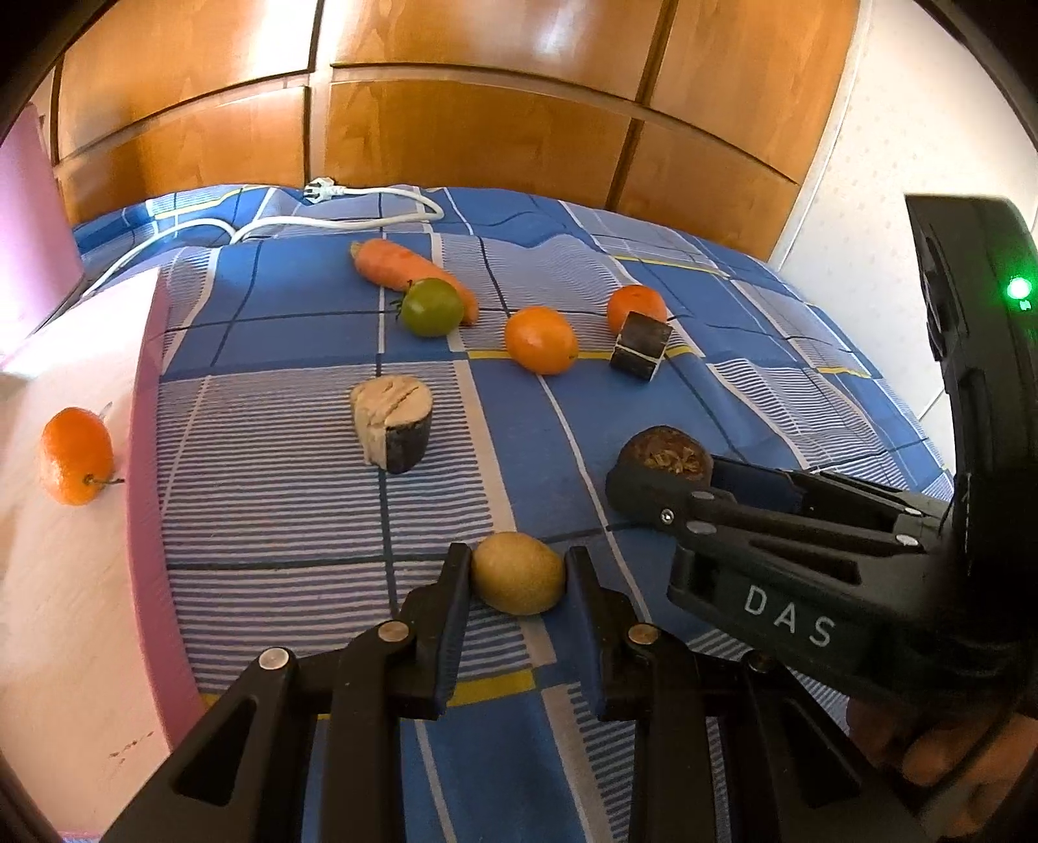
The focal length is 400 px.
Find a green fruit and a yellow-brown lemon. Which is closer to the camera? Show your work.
Green fruit: pixel (430, 307), depth ~ 19.2 cm
Yellow-brown lemon: pixel (518, 582), depth ~ 10.9 cm
Depths: 10.9 < 19.2
Closer to the camera: yellow-brown lemon
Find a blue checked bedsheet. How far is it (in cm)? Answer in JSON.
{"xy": [292, 467], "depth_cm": 13.7}
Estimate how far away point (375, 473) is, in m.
0.14
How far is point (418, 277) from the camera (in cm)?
21.8
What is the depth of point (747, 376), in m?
0.25
